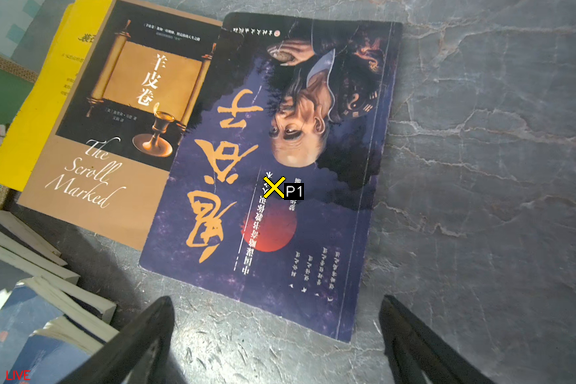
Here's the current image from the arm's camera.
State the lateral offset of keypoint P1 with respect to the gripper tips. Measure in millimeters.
Left 3 millimetres.
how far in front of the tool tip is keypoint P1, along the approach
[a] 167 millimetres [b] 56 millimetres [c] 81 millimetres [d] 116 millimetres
c
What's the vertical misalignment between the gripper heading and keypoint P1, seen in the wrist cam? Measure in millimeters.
Up 16 millimetres.
